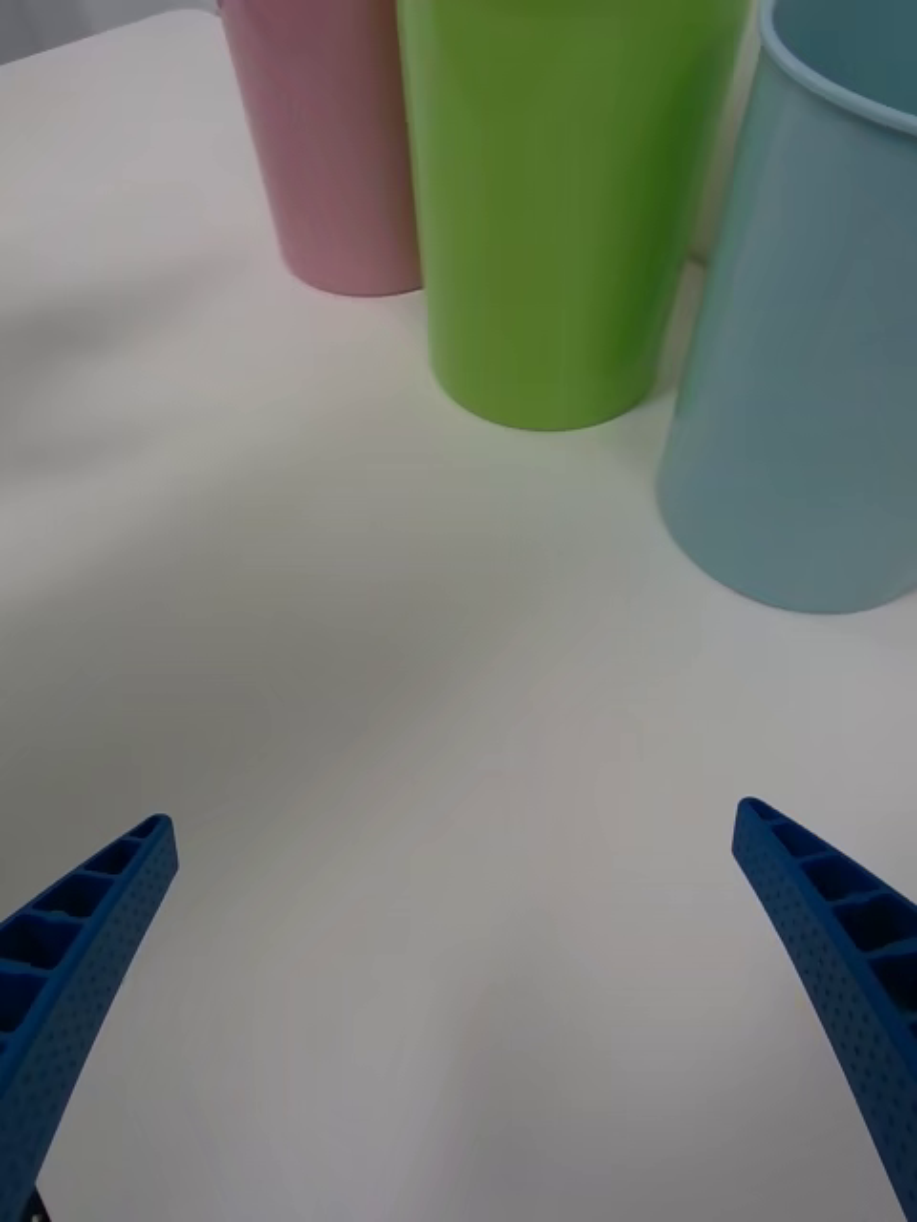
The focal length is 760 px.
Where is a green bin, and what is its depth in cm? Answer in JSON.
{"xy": [558, 188], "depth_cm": 33.4}
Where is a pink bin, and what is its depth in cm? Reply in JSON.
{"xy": [325, 104], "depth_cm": 43.3}
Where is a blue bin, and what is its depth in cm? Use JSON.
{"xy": [793, 440], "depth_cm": 30.2}
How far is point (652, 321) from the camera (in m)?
0.414
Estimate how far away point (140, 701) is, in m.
0.362
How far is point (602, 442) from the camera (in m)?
0.451
